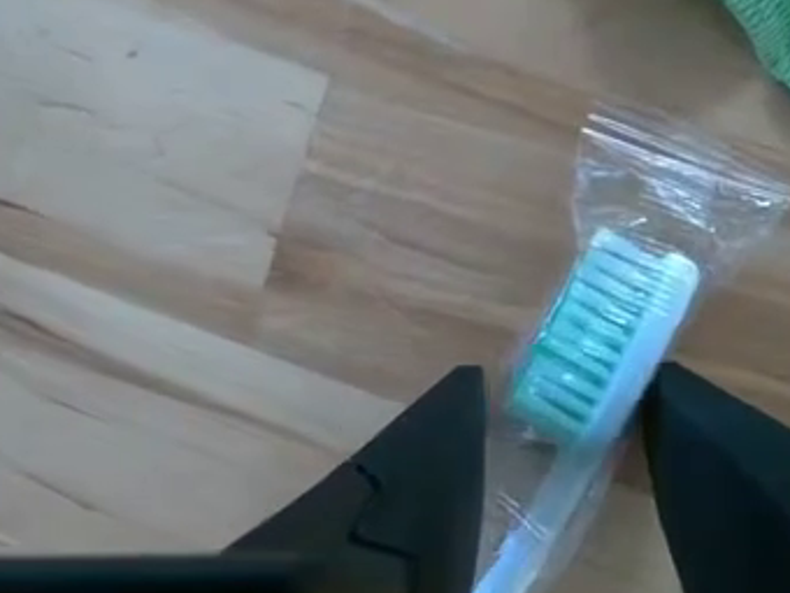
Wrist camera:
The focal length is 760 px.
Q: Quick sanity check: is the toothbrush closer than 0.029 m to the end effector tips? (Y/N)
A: Y
